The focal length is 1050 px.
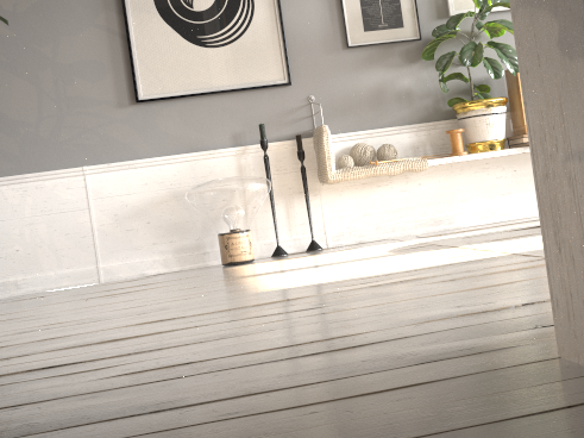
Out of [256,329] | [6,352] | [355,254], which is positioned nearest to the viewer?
[256,329]

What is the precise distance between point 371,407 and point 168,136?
419 centimetres

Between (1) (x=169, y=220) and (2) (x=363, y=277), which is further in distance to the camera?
(1) (x=169, y=220)

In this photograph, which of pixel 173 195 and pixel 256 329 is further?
pixel 173 195

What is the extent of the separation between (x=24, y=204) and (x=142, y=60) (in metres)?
0.94

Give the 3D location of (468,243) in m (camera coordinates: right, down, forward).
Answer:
(0.75, 0.10, 4.42)

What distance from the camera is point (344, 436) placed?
4.38 ft

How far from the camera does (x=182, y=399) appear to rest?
1.77 m

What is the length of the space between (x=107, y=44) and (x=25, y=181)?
81cm

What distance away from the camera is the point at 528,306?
2.25m

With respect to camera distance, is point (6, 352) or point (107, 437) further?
point (6, 352)

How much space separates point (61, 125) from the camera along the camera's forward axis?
549cm

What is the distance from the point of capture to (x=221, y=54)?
5555mm

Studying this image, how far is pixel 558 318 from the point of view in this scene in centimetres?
161

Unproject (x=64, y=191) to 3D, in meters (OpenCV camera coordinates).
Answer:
(-1.14, -0.14, 5.48)

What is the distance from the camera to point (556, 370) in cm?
153

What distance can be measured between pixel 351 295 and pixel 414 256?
1.17 metres

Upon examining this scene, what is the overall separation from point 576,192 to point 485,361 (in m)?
0.36

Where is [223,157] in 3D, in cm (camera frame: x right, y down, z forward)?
(-36, -32, 558)

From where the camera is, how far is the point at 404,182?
570cm

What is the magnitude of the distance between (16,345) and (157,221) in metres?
2.52

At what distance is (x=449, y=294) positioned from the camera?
2.71 meters

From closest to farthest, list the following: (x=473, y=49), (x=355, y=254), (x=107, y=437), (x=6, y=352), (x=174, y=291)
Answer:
(x=107, y=437)
(x=6, y=352)
(x=174, y=291)
(x=355, y=254)
(x=473, y=49)
